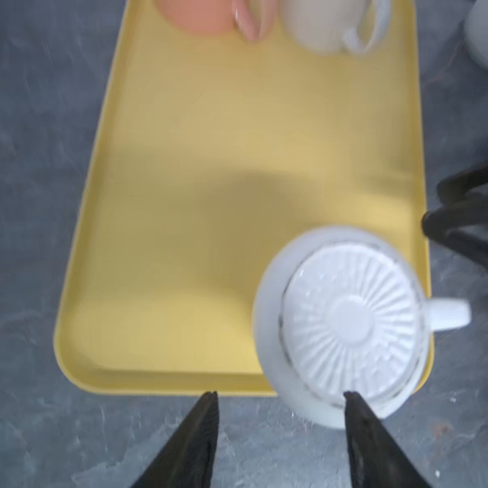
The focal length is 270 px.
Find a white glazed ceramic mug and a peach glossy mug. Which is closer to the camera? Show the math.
White glazed ceramic mug: pixel (345, 319), depth ≈ 13.3 cm
Peach glossy mug: pixel (207, 17), depth ≈ 23.0 cm
Comparison: 13.3 < 23.0
Answer: white glazed ceramic mug
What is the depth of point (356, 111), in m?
0.265
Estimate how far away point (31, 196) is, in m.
0.199
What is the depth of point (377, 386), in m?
0.129
